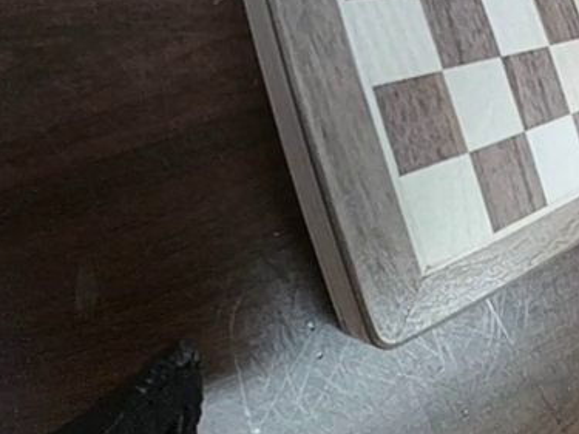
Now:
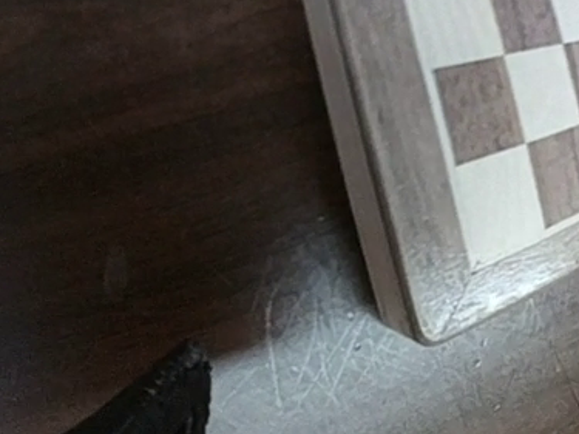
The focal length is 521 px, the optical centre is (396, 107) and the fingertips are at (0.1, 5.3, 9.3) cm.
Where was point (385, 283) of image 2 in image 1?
[341, 291]
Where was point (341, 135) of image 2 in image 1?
[291, 152]
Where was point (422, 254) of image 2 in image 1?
[372, 260]
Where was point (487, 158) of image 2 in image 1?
[430, 168]
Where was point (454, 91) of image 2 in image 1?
[395, 107]
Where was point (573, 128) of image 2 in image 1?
[516, 136]
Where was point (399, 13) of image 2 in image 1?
[338, 36]
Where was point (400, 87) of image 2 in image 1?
[342, 104]
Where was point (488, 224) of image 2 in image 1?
[436, 230]
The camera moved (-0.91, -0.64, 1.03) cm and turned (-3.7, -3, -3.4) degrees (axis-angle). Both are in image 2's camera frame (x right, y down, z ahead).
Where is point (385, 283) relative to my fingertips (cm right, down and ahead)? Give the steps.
Same point in image 1: (341, 291)
Lens distortion: small
Without the rotation = (341, 291) rotated by (3.7, 3, 3.4) degrees = (360, 251)
Disparity in y = 251 − 283 = -32 px
Pixels from centre = 251 − 107 = 144 px
Depth = (focal length × move down − pixels from centre × move ahead) / disparity = (521 × (-0.64) − 144 × 1.03) / (-32) = (-333.44 − 148.32) / (-32) = -481.76 / (-32) = 15.1 cm
Right of the camera ≈ -0.3 cm
Down from the camera ≈ 5.3 cm
Offset = (right, down, depth) − fingertips = (-0.3, 5.3, 15.1) − (0.1, 5.3, 9.3) = (-0.4, 0.0, 5.8) cm
If I closed now, would that point be between the fingertips? no
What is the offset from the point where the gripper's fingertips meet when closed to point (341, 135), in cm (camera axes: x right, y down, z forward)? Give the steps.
Same point in image 1: (291, 152)
Lens distortion: too large to triangulate
Depth ≈ 15.8 cm
Right of the camera = (x − centre x) × depth / focal length = (341 − 396) × 15.8 / 521 = -1.7 cm
Down from the camera = (y − centre y) × depth / focal length = (135 − 107) × 15.8 / 521 = 0.8 cm
Offset = (right, down, depth) − fingertips = (-1.7, 0.8, 15.8) − (0.1, 5.3, 9.3) = (-1.8, -4.5, 6.5) cm
If I closed now, would that point be between the fingertips? no
